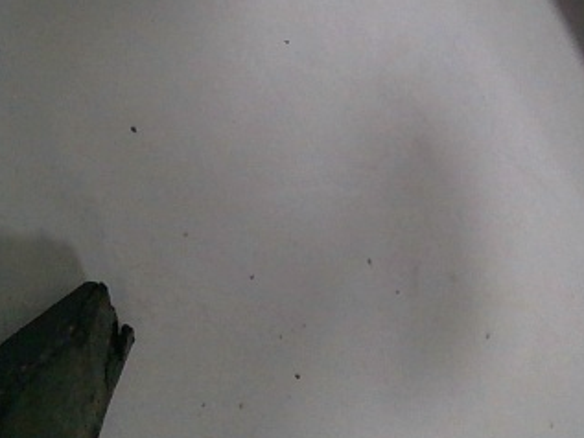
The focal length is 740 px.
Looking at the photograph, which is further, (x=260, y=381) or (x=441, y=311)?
(x=441, y=311)

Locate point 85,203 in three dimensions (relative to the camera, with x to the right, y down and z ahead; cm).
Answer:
(-2.8, -0.2, 10.2)

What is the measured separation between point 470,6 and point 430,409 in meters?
0.096

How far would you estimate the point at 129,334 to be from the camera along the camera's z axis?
10.5cm

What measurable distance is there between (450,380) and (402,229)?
38mm

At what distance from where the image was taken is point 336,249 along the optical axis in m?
0.138

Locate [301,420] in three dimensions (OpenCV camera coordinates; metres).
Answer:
(0.002, 0.035, 0.131)

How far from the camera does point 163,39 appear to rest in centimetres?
11.2

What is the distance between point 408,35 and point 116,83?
2.93 inches

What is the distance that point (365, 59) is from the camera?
0.146m

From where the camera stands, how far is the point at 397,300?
151mm

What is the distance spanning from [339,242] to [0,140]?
0.066 meters

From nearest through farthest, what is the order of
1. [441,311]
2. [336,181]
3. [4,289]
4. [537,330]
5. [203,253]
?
[4,289], [203,253], [336,181], [441,311], [537,330]

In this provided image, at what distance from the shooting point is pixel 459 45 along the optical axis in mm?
172

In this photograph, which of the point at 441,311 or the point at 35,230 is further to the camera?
the point at 441,311

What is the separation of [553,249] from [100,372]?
0.476ft

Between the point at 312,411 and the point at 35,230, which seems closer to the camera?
the point at 35,230

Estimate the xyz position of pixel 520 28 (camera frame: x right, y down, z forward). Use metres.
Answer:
(0.062, -0.052, 0.194)

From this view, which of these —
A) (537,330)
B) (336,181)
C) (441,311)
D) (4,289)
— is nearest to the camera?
(4,289)

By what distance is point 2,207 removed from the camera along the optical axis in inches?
3.73

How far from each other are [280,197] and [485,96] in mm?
76

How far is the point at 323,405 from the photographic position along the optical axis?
0.441 feet

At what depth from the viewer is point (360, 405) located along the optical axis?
0.465 feet
